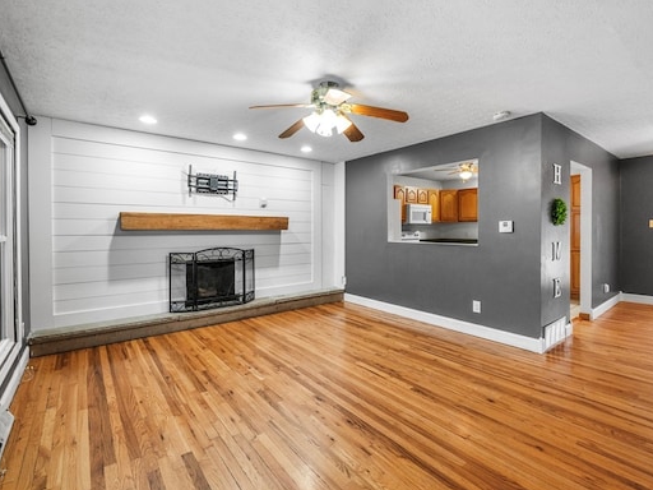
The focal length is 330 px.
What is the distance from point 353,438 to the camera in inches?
79.6

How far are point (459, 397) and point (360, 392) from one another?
75cm

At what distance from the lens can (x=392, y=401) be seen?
8.01 ft

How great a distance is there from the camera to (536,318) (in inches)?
133

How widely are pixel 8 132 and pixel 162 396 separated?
2.48 meters

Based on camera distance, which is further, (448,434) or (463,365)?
(463,365)

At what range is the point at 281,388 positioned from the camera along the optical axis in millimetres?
2658

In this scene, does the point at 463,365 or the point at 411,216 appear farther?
the point at 411,216

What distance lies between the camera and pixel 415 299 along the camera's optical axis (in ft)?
15.2

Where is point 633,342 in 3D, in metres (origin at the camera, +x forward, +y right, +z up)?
(3.62, 3.40, -1.08)

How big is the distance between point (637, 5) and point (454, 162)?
2433 mm

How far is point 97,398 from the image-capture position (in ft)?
8.18

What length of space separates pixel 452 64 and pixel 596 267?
414 centimetres

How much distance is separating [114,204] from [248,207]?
5.56 ft

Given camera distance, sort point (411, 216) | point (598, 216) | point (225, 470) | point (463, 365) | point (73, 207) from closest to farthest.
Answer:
point (225, 470) < point (463, 365) < point (73, 207) < point (598, 216) < point (411, 216)

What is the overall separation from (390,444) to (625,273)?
6.03 meters

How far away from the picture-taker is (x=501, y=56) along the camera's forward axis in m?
2.19

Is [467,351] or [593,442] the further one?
[467,351]

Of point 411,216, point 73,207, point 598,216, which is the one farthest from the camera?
point 411,216

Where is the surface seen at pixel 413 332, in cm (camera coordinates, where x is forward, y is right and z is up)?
(404, 107, -107)

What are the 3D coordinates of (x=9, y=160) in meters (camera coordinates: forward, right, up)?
(2.81, -2.69, 0.72)

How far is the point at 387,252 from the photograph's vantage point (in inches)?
199

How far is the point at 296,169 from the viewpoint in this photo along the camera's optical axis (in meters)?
5.46
